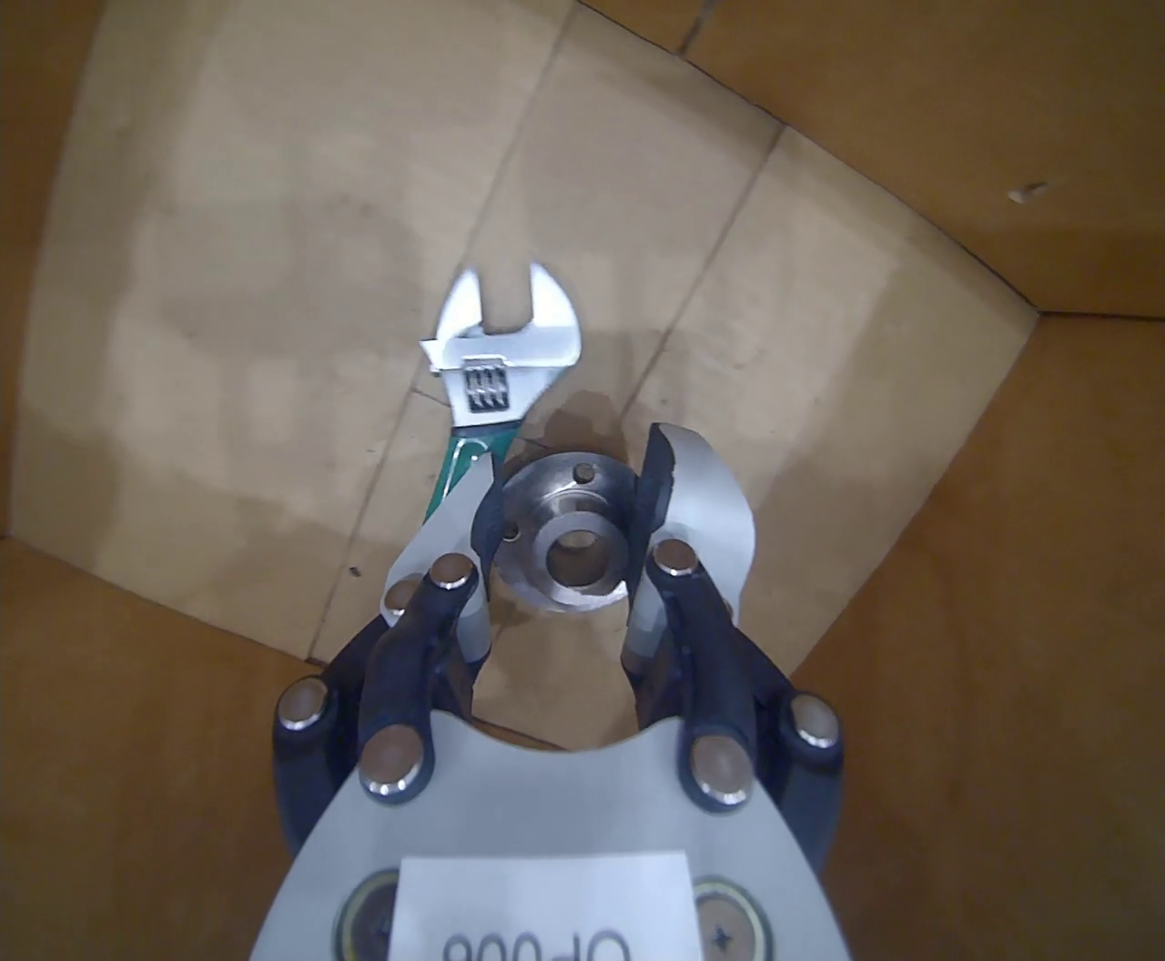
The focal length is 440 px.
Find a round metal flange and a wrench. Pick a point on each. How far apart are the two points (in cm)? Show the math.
Round metal flange: at (568, 509), depth ≈ 12.3 cm
Wrench: at (495, 375), depth ≈ 12.6 cm
Offset in the image plane ≈ 4.4 cm
Depth offset = 12.6 - 12.3 = 0.3 cm
Straight-line distance = sqrt(offset in the image plane^2 + depth offset^2) = sqrt(4.4^2 + 0.3^2) = 4.4 cm
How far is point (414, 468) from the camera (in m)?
0.137
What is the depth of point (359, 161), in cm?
10.9
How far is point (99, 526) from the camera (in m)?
0.135
